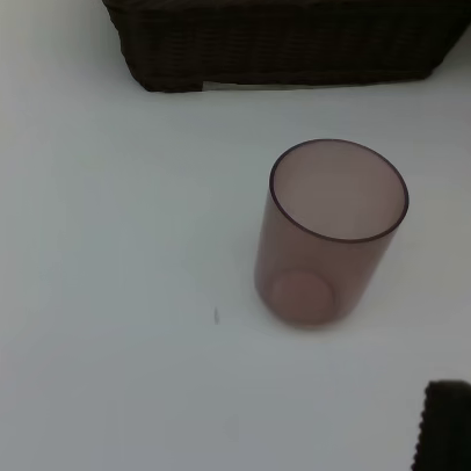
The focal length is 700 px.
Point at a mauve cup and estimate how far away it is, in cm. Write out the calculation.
Position in the image: (339, 197)
Edge pixels: (317, 323), (347, 141)
Size in the image = sqrt((347 - 317)**2 + (323 - 141)**2) = 184 px
Real size ~ 10.3 cm
Depth = focal length * real size / size in the image = 700 * 10.3 / 184 = 39.2 cm
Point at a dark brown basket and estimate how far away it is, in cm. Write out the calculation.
Position in the image: (388, 23)
Edge pixels: (113, 22), (469, 22)
Size in the image = 469 - 113 = 356 px
Real size ~ 24.7 cm
Depth = focal length * real size / size in the image = 700 * 24.7 / 356 = 48.6 cm
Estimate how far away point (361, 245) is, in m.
0.330
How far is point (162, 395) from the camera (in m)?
0.381
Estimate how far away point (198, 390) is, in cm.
38.3
